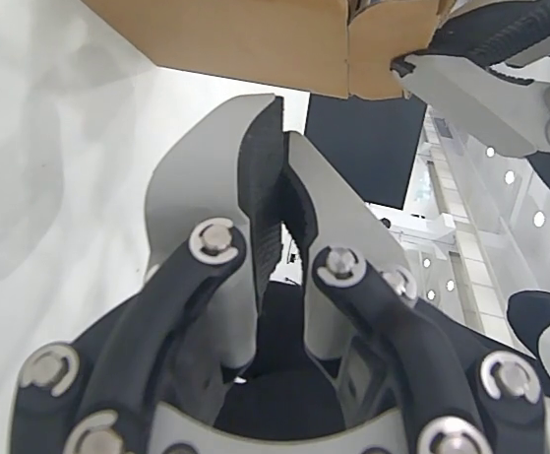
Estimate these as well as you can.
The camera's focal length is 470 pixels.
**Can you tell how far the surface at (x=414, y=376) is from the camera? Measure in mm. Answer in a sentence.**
From the viewpoint of this photo, the surface at (x=414, y=376) is 70mm away.

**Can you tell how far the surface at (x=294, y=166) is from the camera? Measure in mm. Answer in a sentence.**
From the viewpoint of this photo, the surface at (x=294, y=166) is 109mm away.

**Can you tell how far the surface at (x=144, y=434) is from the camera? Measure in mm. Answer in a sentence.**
From the viewpoint of this photo, the surface at (x=144, y=434) is 66mm away.

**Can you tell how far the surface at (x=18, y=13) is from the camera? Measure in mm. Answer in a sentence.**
From the viewpoint of this photo, the surface at (x=18, y=13) is 108mm away.

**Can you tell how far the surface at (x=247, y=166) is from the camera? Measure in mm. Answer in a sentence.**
From the viewpoint of this photo, the surface at (x=247, y=166) is 92mm away.

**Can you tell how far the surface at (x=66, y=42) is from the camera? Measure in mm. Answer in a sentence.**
From the viewpoint of this photo, the surface at (x=66, y=42) is 129mm away.

